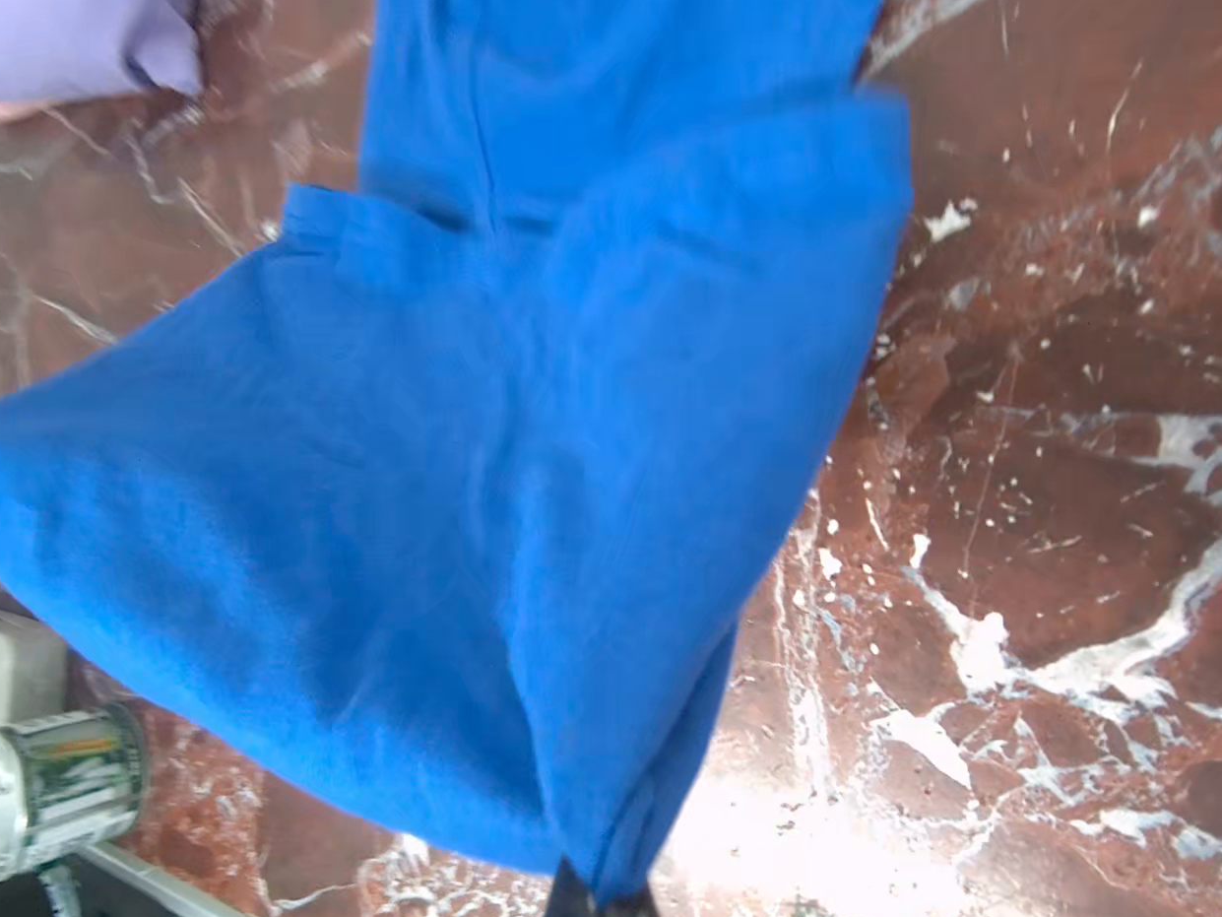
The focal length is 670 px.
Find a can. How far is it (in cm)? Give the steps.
Position in the image: (47, 784)
Edge pixels: (29, 721), (69, 851)
Size in pixels = √((69 − 29)² + (851 − 721)²) = 136 px
Real size ≈ 7.0 cm
Distance from the camera = focal length × real size / size in pixels = 670 × 7.0 / 136 = 34.5 cm
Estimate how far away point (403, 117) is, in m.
0.30
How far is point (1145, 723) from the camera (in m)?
0.19
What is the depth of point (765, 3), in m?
0.24
